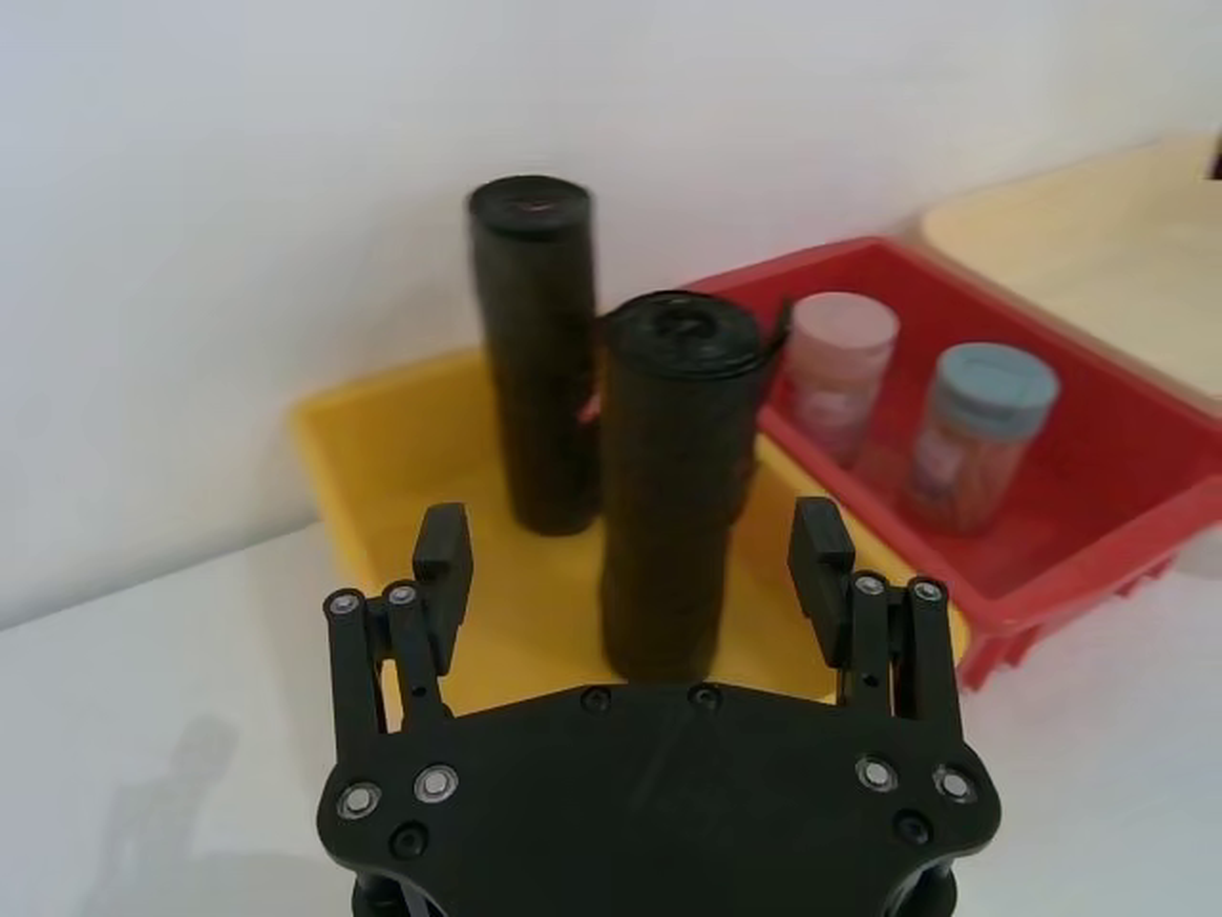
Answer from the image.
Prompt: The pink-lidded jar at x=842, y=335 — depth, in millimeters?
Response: Close to 366 mm.

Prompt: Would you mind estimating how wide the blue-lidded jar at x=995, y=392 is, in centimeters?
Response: Best guess: 4.5 cm.

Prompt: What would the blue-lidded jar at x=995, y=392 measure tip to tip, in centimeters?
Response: Approximately 9.0 cm.

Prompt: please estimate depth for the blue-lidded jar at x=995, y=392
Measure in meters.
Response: About 0.328 m from the camera.

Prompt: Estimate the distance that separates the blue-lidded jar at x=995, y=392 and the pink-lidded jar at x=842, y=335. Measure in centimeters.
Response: My estimate is 7.4 cm.

